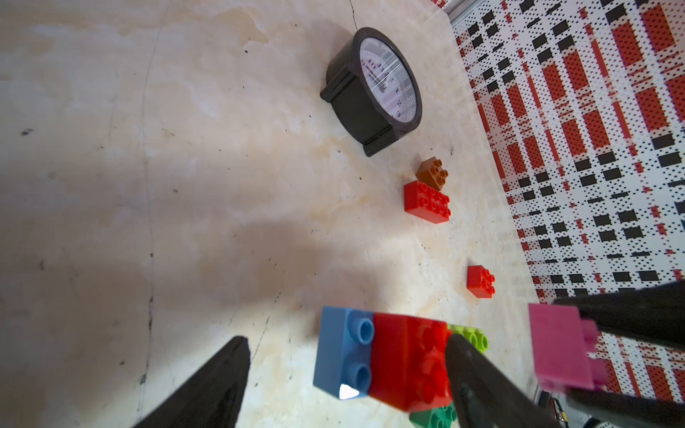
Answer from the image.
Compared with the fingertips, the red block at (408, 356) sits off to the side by 2.5 cm to the right.
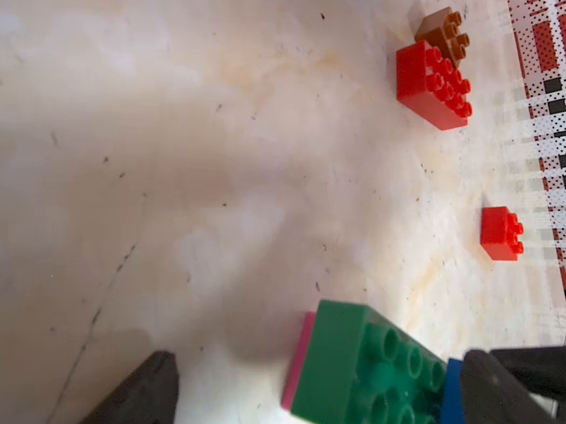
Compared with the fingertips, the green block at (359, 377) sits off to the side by 1.2 cm to the right.
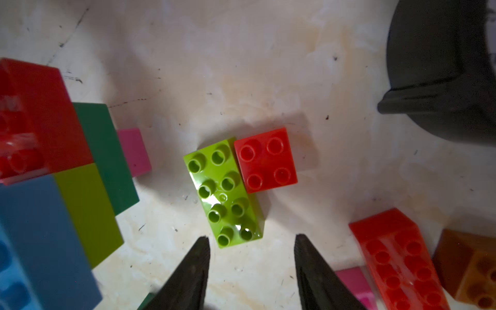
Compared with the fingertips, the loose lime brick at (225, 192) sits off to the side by 1.5 cm to the left.
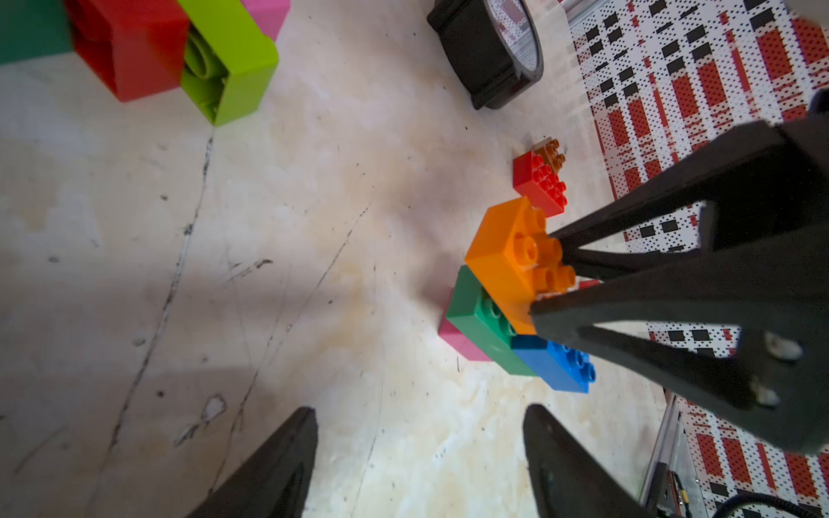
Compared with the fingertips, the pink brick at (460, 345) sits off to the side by 2.4 cm to the right.
